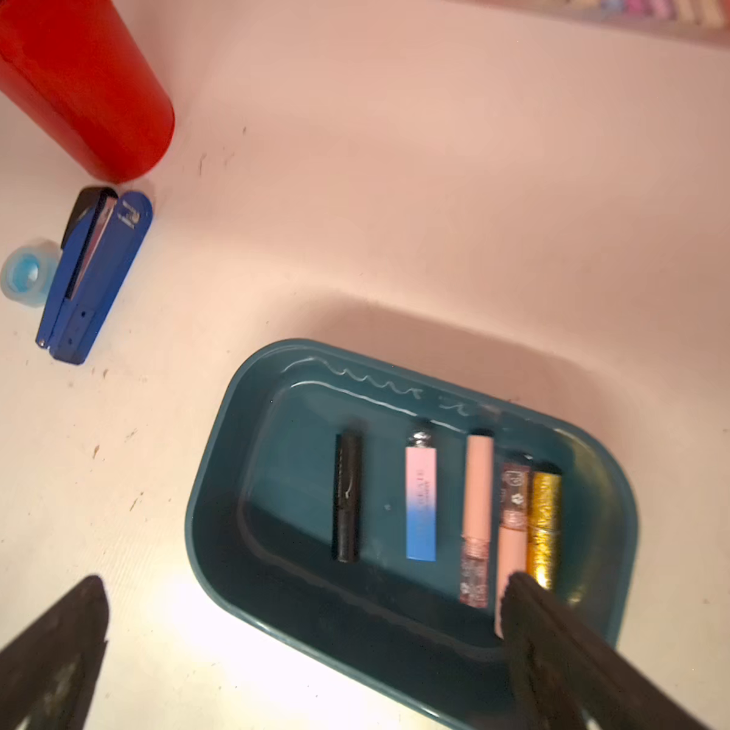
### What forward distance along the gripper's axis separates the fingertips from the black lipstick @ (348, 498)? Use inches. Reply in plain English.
Along the tool axis, the black lipstick @ (348, 498) sits beyond the tool tip by 6.5 inches.

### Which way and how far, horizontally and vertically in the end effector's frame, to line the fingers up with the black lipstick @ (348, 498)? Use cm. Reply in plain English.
Aligning the claw with the black lipstick @ (348, 498) in the gripper's frame takes 2.2 centimeters to the right and 12.8 centimeters down.

